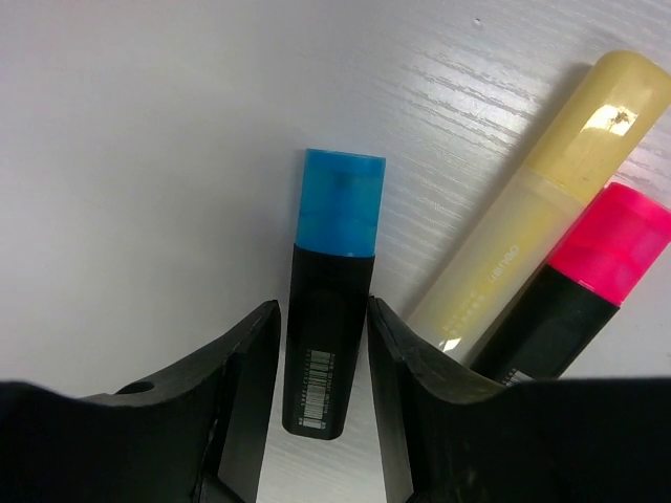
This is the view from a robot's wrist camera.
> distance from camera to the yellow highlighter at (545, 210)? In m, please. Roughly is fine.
Its depth is about 0.13 m.
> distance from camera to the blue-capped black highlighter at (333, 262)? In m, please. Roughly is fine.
Its depth is about 0.14 m.
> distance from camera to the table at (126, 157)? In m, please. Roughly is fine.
Its depth is about 0.15 m.
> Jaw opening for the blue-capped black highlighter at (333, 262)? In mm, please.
Just about 26 mm.
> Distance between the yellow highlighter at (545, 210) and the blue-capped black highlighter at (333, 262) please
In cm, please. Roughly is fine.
That's roughly 7 cm.
